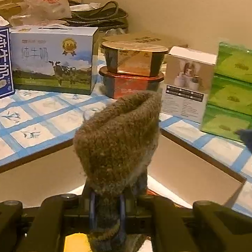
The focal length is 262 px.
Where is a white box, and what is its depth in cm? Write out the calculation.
Pixel: (188, 87)
Opposite edges: (178, 117), (193, 50)
Span in the image = sqrt((193 - 178)^2 + (117 - 50)^2) = 69 px
Physical span ≈ 19.9 cm
Depth = focal length * physical span / span in the image = 262 * 19.9 / 69 = 75.6 cm
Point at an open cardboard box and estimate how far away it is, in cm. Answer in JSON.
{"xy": [187, 167], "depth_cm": 44.3}
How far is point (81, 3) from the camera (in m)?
1.507
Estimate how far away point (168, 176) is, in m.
0.484
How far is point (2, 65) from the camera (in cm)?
76.3
